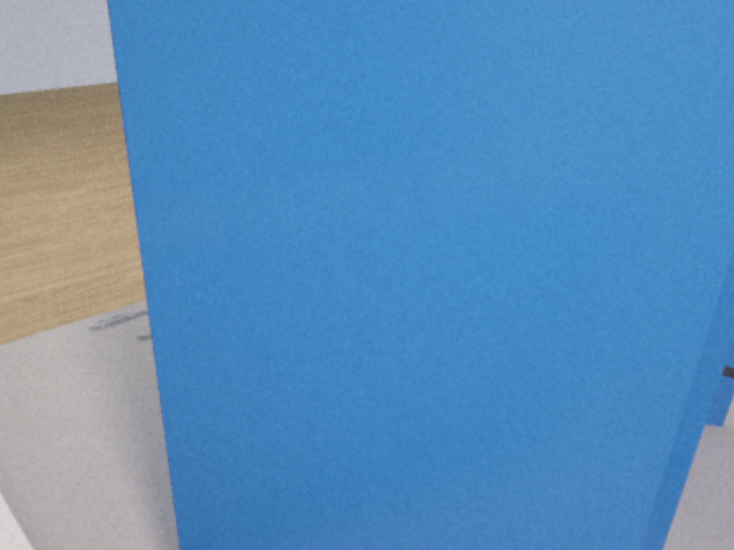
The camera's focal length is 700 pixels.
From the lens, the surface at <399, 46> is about 33.4 cm away.
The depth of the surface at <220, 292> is 41.3 cm.
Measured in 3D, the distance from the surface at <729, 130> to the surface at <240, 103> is 23.5 cm.
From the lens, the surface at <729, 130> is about 32.3 cm away.
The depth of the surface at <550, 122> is 33.7 cm.
